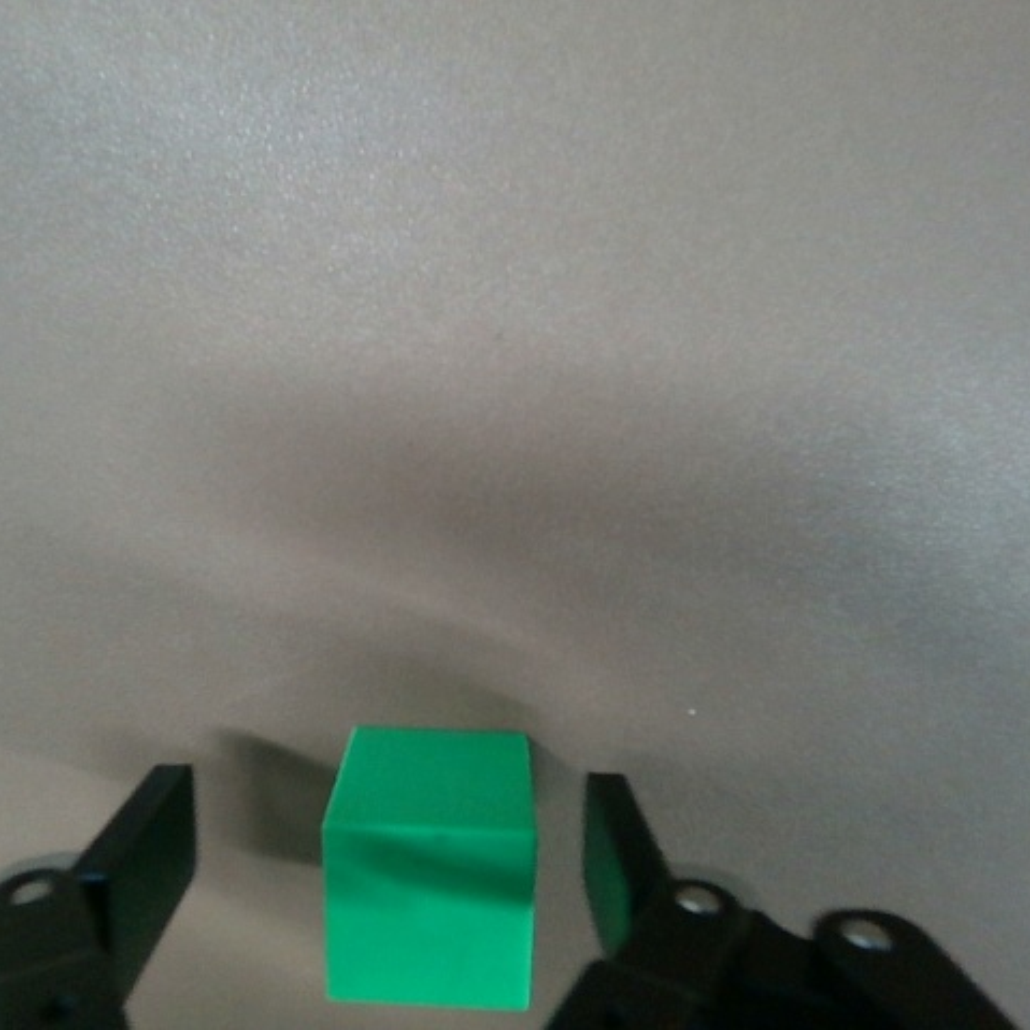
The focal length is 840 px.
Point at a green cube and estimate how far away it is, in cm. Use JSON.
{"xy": [428, 904], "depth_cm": 13.0}
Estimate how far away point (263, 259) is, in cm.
13.8
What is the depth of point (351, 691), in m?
0.152
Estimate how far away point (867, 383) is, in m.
0.135
